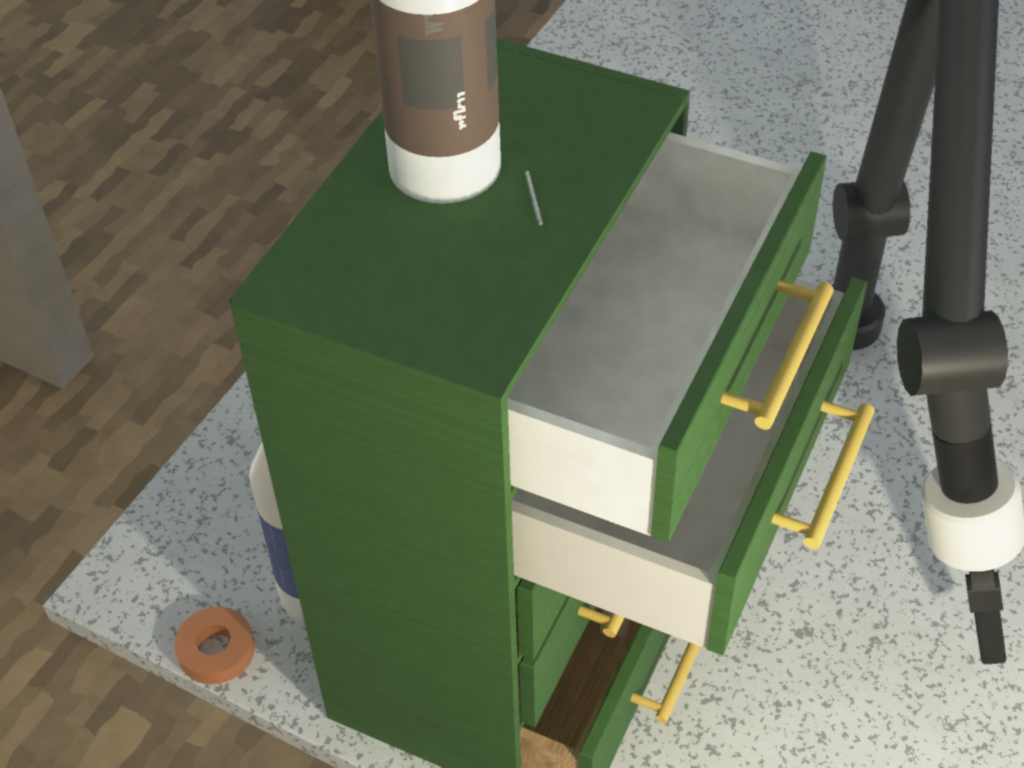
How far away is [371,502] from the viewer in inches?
41.24

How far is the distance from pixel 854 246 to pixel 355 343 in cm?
76.0

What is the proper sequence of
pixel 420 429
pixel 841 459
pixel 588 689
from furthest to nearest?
pixel 588 689, pixel 841 459, pixel 420 429

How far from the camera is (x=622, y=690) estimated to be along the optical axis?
1.251 metres

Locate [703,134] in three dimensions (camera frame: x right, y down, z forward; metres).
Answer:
(0.235, -0.307, 1.863)

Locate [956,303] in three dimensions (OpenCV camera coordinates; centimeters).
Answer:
(31.8, -5.8, 108.5)

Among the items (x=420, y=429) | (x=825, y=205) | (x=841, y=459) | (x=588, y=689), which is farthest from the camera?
(x=825, y=205)

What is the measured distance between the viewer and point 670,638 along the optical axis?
1401 millimetres

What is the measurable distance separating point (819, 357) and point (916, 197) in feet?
2.583

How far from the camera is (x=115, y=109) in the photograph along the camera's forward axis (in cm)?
305.1

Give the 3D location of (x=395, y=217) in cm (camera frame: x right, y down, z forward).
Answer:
(-7.7, -11.0, 99.9)

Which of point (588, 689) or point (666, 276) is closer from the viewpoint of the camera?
point (666, 276)

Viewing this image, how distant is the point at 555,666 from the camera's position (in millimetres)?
1215

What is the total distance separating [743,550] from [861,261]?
2.168 ft

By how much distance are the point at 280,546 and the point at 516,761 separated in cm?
27.9

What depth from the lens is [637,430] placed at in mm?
1008

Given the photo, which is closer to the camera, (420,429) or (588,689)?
(420,429)

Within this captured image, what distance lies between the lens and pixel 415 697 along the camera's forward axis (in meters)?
1.243

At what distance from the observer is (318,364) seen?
37.54 inches

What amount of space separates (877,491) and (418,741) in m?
0.527

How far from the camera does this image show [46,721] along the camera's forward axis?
2161mm

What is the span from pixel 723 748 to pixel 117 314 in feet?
5.492

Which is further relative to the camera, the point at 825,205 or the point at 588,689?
the point at 825,205
